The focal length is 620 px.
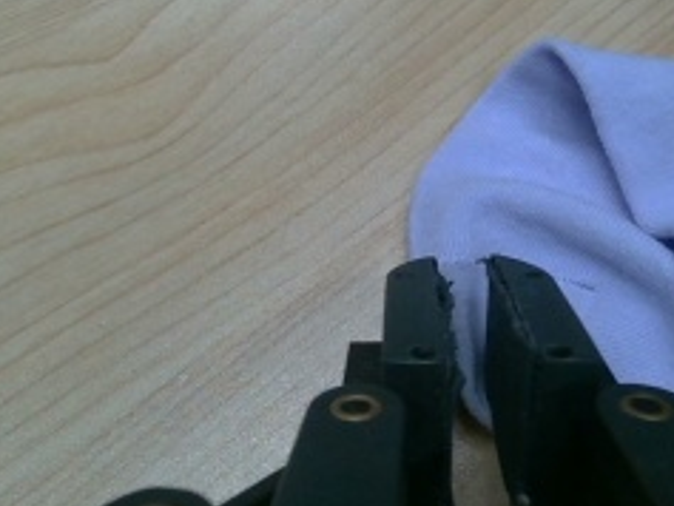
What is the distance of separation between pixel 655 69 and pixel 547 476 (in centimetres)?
8.8

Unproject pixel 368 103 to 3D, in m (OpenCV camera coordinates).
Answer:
(0.007, -0.033, 0.138)

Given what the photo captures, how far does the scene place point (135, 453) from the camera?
0.106 metres

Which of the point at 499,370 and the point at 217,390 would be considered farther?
the point at 217,390

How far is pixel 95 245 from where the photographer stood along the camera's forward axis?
0.124 meters

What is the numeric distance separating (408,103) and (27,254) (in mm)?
83

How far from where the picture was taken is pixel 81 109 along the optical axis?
0.457 ft

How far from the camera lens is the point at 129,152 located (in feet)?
0.439

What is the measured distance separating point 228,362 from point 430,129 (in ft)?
0.213

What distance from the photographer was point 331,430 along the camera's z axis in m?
0.064

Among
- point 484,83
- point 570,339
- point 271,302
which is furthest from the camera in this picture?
point 484,83

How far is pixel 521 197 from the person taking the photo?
100mm

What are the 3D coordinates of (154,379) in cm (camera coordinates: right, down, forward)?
(-3.2, 2.2, 11.2)

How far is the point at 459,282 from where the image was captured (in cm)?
9.7

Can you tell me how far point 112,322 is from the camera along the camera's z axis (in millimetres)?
117

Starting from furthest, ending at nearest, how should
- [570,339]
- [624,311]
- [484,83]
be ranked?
[484,83] > [624,311] > [570,339]

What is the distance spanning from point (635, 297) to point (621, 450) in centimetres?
4.3

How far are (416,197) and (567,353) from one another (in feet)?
0.195

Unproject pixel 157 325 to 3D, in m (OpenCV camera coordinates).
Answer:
(-0.032, 0.013, 0.116)

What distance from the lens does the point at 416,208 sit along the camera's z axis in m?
0.121

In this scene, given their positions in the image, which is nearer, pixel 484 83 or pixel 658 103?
pixel 658 103

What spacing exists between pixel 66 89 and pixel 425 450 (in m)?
0.114

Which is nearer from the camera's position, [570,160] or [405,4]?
[570,160]
